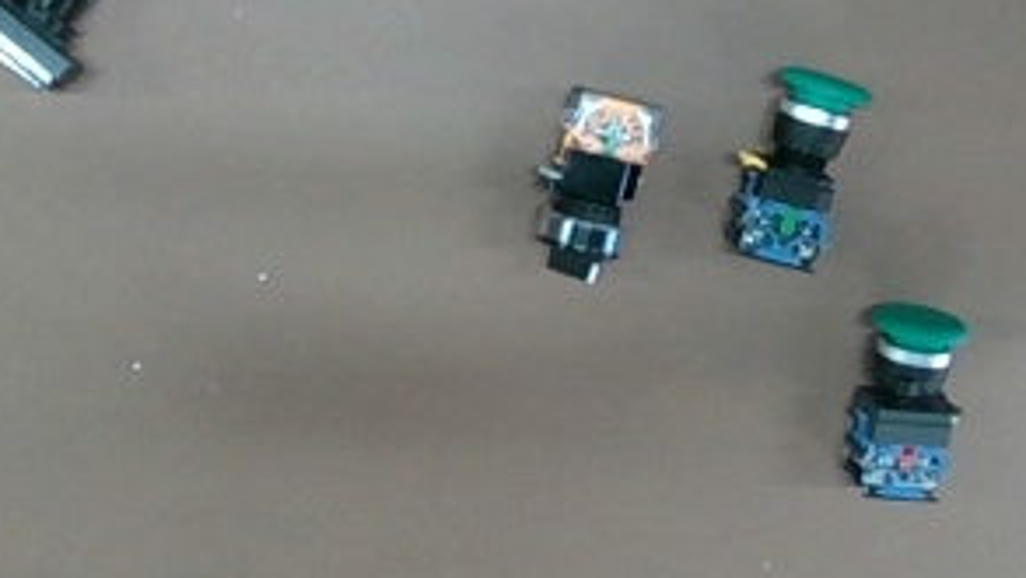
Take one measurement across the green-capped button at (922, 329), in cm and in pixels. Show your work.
Actual size ≈ 3.8 cm
Endpoints: (869, 316), (964, 340)
Apparent size = √((964 - 869)² + (340 - 316)²) = 98 px
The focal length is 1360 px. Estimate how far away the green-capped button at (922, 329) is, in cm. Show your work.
Depth = focal length · actual size / apparent size = 1360 · 3.8 / 98 = 52.7 cm
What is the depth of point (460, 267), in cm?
58.2
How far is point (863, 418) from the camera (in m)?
0.58
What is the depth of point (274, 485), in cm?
59.9
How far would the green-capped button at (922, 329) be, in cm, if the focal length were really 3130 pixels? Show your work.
Depth = focal length · actual size / apparent size = 3130 · 3.8 / 98 = 121.4 cm
